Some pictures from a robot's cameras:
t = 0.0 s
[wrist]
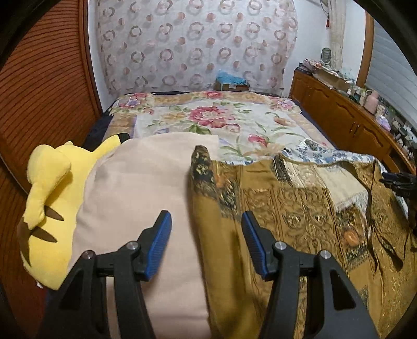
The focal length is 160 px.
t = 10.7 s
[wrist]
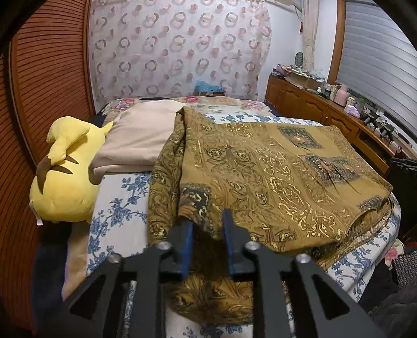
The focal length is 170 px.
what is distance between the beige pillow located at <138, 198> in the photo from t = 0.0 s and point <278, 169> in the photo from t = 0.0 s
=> They're about 17.9cm apart.
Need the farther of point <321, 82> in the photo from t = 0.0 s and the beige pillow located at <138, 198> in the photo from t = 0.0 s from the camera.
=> Point <321, 82> in the photo from t = 0.0 s, I'd say.
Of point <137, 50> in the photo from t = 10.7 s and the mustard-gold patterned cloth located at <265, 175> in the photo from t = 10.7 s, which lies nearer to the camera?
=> The mustard-gold patterned cloth located at <265, 175> in the photo from t = 10.7 s is closer to the camera.
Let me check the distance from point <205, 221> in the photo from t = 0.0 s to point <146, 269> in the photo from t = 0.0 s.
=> Looks like 5.9cm.
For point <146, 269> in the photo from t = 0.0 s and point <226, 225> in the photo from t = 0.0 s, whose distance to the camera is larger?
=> That would be point <226, 225> in the photo from t = 0.0 s.
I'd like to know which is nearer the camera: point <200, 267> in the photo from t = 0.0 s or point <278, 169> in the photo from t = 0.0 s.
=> Going with point <200, 267> in the photo from t = 0.0 s.
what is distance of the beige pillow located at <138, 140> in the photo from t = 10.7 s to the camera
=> Looks like 26.8cm.
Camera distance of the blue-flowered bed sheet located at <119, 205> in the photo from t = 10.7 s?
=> Estimated at 19.5cm.
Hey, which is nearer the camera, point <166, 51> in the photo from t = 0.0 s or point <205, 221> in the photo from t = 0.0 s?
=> Point <205, 221> in the photo from t = 0.0 s, I think.
